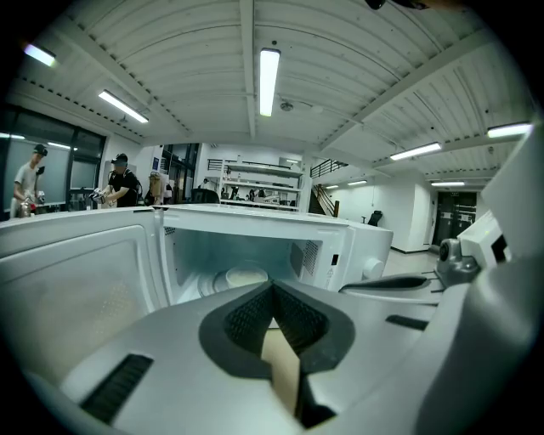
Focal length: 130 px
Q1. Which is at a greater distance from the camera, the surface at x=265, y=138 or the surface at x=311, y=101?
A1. The surface at x=265, y=138.

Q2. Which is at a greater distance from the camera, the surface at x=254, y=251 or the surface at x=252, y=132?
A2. The surface at x=252, y=132.

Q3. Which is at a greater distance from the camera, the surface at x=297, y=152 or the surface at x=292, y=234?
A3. The surface at x=297, y=152.

